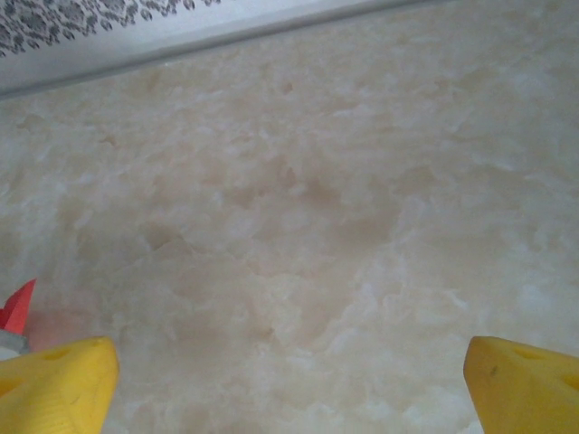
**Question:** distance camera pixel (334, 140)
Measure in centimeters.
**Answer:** Approximately 34.5 cm.

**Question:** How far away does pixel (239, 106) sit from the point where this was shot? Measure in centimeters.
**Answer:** Approximately 39.6 cm.

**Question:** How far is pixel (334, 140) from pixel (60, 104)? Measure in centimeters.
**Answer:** Approximately 39.4 cm.

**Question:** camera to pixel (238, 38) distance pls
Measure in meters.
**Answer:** Approximately 0.447 m.

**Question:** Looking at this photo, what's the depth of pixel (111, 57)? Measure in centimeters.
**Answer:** Approximately 49.6 cm.

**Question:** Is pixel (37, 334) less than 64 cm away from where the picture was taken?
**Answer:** Yes.

